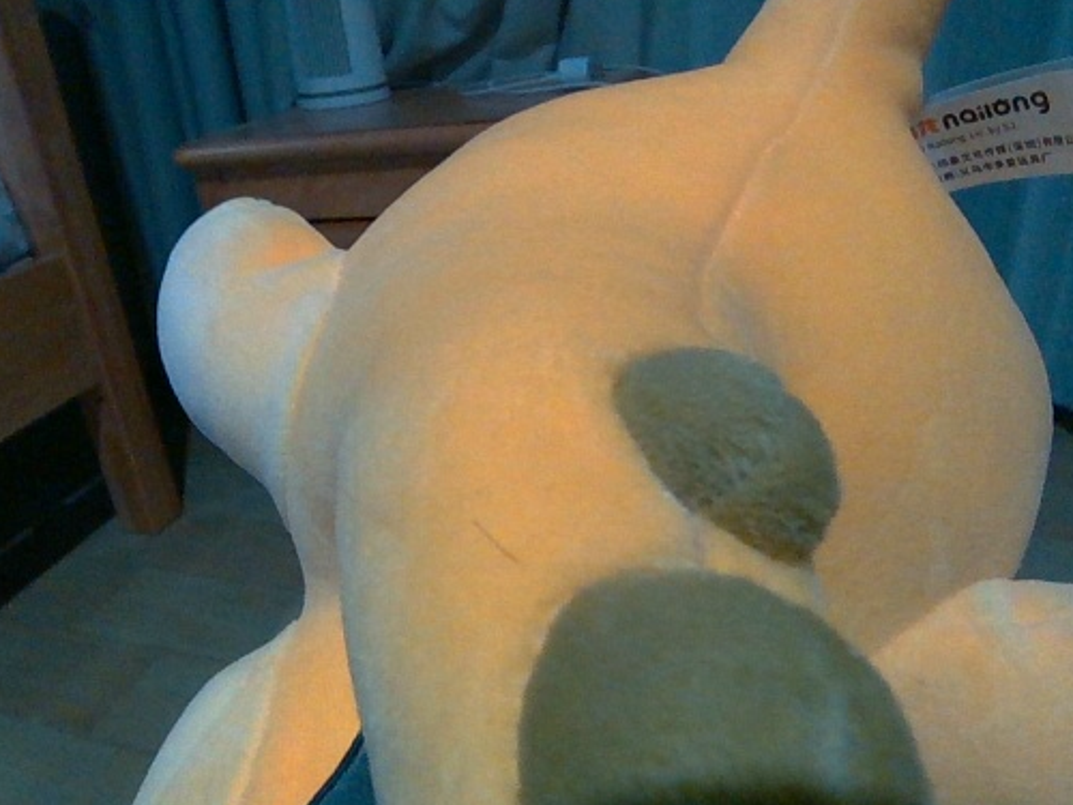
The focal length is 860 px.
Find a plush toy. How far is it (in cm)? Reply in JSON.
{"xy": [644, 443], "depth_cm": 6.8}
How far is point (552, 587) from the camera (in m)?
0.06
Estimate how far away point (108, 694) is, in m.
0.89
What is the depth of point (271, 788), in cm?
9.7
